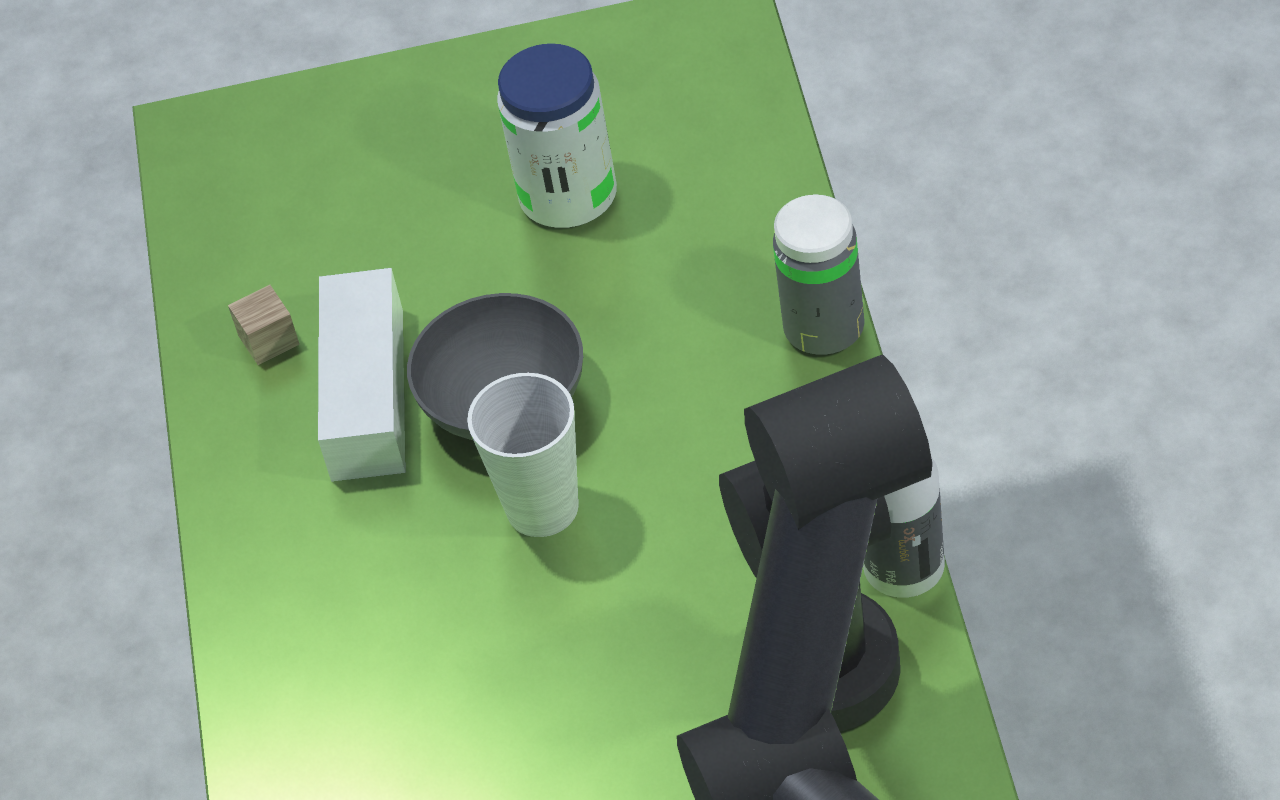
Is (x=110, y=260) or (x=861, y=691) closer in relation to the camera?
(x=861, y=691)

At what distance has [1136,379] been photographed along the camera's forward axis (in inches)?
128.38

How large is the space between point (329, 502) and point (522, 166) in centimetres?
30.8

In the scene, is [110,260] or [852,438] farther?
[110,260]

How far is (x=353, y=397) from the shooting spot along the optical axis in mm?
2313

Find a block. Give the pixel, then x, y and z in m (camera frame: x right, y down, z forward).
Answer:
(361, 375), at (-0.208, -0.018, 2.326)

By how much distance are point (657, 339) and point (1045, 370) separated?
99.2 cm

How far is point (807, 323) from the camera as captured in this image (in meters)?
2.319

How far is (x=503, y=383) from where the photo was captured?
2230mm

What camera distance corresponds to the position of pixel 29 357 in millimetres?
3459

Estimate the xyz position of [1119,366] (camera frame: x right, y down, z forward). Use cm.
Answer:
(50.4, -3.5, 327.4)

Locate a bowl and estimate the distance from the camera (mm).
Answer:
(489, 353), 2380 mm

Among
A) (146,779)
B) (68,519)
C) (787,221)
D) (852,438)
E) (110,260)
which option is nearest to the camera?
(852,438)

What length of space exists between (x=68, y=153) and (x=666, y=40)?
1.275m

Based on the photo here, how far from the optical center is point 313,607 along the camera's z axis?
7.412 feet

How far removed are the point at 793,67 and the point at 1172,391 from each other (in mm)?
862

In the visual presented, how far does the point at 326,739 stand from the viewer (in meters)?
2.186

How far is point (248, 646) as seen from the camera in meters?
2.244

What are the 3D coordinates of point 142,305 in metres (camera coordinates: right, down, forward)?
(-0.557, -0.106, 3.488)
